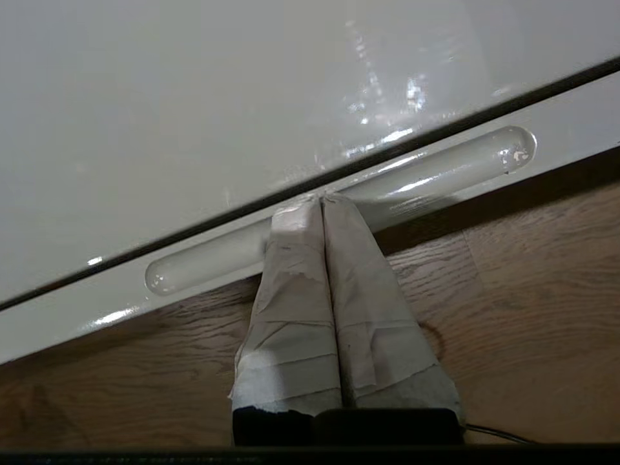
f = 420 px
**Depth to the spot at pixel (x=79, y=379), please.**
approx. 76.4 centimeters

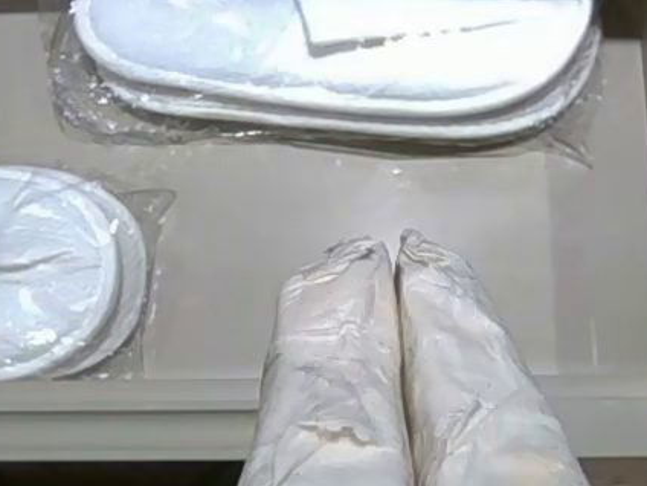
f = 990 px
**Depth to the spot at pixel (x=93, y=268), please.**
approx. 48.8 centimeters

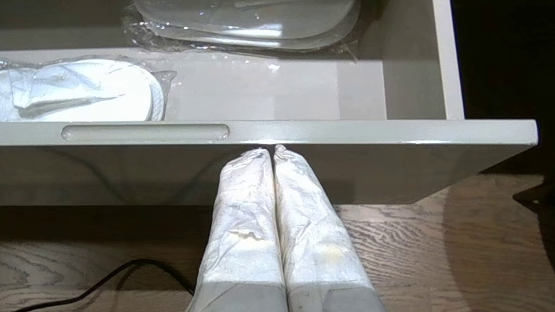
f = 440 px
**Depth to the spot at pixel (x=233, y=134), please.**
approx. 31.2 centimeters

